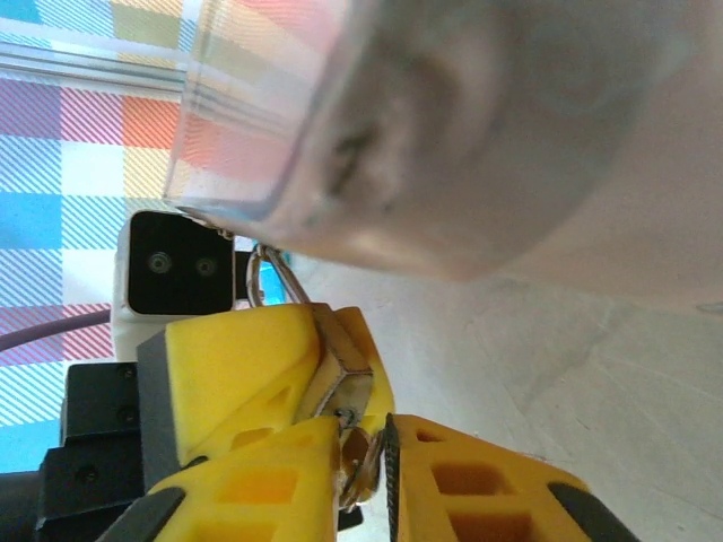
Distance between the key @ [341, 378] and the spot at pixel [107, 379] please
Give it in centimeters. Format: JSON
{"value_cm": 9.4}
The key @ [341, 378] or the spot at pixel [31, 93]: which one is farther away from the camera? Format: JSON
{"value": "spot at pixel [31, 93]"}
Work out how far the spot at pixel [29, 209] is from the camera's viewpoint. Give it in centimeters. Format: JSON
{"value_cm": 67.8}
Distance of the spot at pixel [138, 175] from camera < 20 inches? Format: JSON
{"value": false}
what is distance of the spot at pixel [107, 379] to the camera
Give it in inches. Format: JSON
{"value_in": 5.6}
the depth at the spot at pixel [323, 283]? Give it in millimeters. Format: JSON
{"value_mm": 348}
